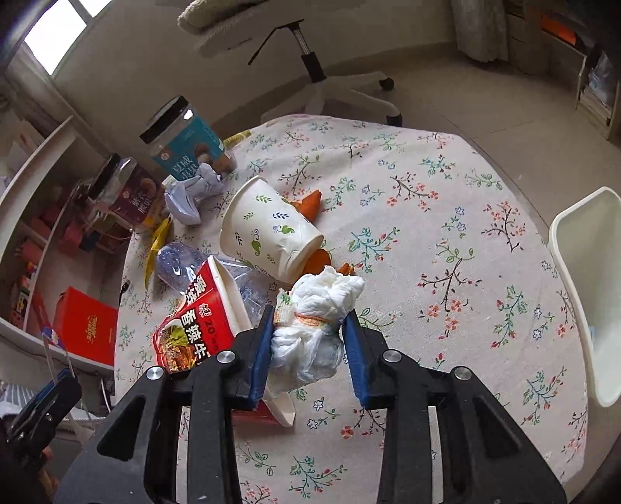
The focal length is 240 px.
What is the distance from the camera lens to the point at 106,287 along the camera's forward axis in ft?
3.196

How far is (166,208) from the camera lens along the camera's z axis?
0.394 m

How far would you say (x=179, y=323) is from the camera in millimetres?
158

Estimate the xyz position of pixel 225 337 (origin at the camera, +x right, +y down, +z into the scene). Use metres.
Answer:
(-0.056, 0.056, 0.145)

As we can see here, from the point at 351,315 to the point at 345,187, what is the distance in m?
0.190

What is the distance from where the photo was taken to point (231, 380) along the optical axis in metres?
0.069

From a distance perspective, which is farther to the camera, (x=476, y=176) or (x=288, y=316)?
(x=476, y=176)

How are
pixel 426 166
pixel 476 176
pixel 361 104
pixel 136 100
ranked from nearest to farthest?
pixel 476 176 < pixel 426 166 < pixel 361 104 < pixel 136 100

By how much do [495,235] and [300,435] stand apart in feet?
0.810

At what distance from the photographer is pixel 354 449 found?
139mm

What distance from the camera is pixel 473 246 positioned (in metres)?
0.178

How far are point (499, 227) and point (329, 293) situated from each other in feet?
0.615

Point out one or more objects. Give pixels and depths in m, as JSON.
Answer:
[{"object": "crumpled white tissue", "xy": [318, 310], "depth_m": 0.104}, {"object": "red noodle cup", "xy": [198, 318], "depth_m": 0.155}]

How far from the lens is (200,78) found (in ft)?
2.718

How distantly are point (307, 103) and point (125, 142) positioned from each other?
102.9cm

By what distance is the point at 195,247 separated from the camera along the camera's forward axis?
315 millimetres

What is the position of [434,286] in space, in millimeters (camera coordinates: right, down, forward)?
(103, 27, 179)

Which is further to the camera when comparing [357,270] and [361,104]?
[361,104]
